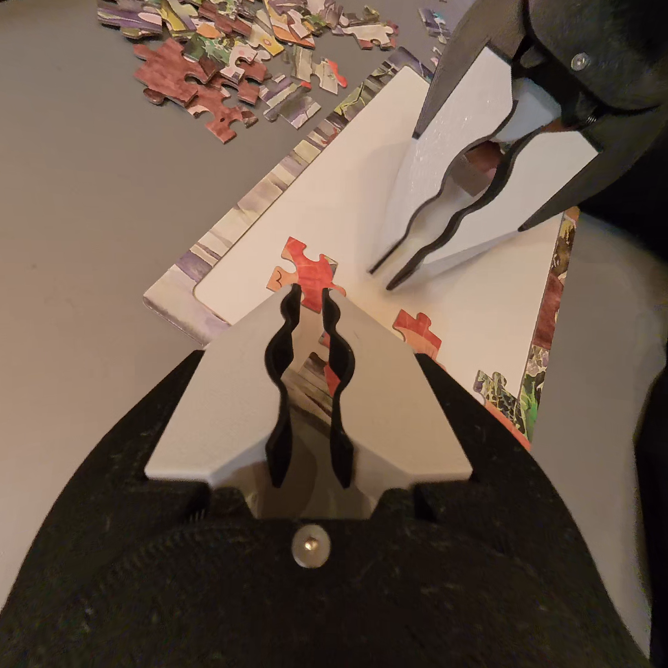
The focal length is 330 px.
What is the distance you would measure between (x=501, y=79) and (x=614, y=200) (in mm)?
256

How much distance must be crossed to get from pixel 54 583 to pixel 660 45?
230mm

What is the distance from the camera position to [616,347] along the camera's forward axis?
27.3 centimetres

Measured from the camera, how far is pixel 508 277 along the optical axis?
24.2cm

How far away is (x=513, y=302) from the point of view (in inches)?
9.29

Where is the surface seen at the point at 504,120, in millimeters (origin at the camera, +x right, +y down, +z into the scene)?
(71, -91, 139)

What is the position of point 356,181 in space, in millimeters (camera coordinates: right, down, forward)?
(14, -98, 206)

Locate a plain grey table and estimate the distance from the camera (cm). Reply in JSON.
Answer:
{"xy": [31, 227], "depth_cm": 12.5}

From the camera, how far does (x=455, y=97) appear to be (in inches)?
5.38

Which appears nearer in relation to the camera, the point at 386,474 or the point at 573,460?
the point at 386,474

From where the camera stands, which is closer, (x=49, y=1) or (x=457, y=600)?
(x=457, y=600)

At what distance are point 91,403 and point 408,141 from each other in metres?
0.252

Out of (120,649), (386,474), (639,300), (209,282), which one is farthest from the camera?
(639,300)

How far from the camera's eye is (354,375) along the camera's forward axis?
89 mm

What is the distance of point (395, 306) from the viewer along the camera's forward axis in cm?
19.2

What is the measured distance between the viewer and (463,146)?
0.143m

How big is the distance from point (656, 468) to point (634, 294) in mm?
156

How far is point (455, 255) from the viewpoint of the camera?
16.1 cm
